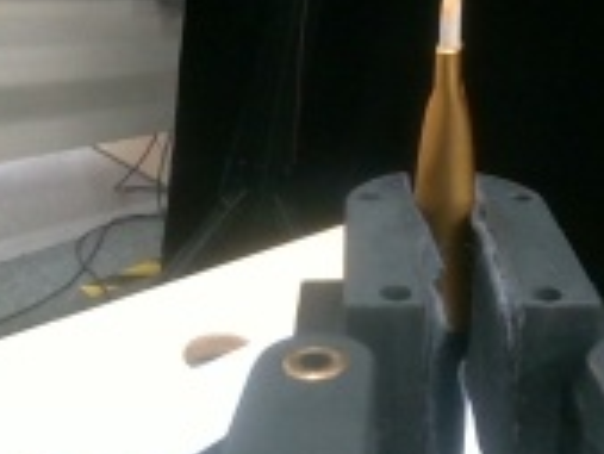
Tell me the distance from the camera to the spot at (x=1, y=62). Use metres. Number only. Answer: 1.56
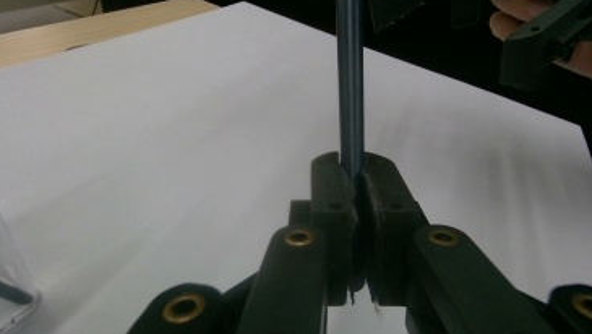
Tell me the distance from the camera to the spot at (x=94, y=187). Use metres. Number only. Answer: 0.22
